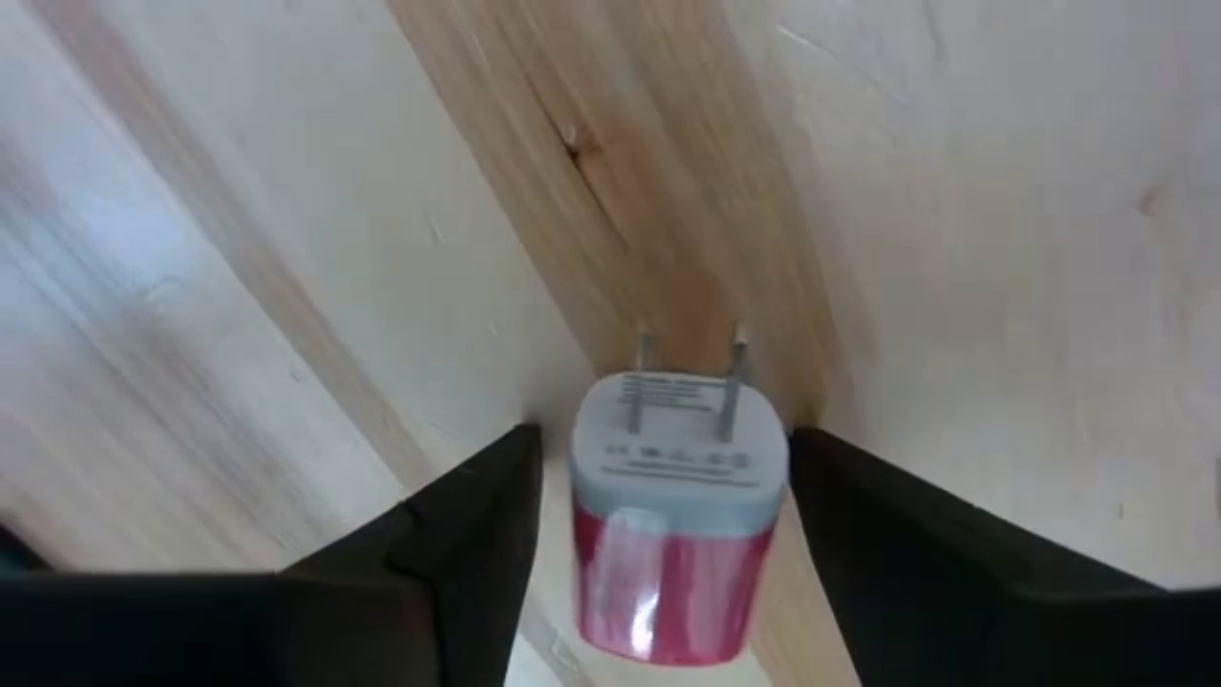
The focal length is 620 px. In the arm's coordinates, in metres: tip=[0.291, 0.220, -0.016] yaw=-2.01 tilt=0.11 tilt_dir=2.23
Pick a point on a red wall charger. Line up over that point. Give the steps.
Red wall charger: pixel (680, 525)
Where the gripper would land: (669, 450)
Error right in the image ~ 0.000 m
Error up in the image ~ 0.008 m, ignoring height (the point only appears below the landing spot because of the viewpoint)
Image right, in the arm's axes = (cos(yaw), sin(yaw)) = (cos(-2.01), sin(-2.01)) = (-0.425, -0.905)
Image up, in the arm's axes = (-sin(yaw), cos(yaw)) = (0.905, -0.425)
Move = error right * image right + error up * image up = 0.000 * (-0.425, -0.905) + 0.008 * (0.905, -0.425) = (0.007, -0.003) m
Goal = tip + move = (0.291, 0.220) + (0.007, -0.003) = (0.298, 0.217) m
Distance to move = sqrt(0.007**2 + (-0.003)**2) = 0.008 m
Lined up to begin with (within 0.02 m)? 0.008 < 0.02, so yes
